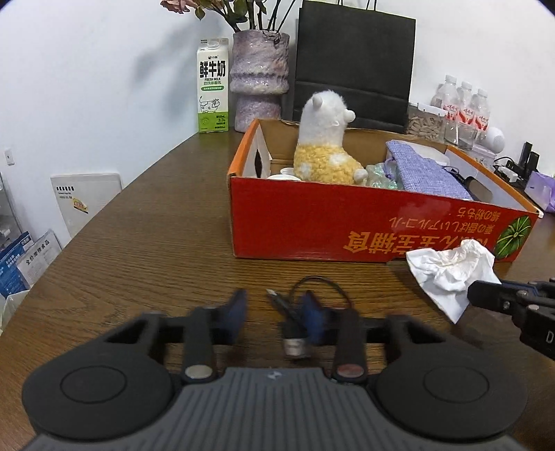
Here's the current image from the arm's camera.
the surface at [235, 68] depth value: 0.48 m.
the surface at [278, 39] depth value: 0.42 m.
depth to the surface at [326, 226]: 0.19 m.
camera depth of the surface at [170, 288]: 0.18 m.
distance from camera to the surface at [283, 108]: 0.58 m.
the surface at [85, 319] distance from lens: 0.15 m.
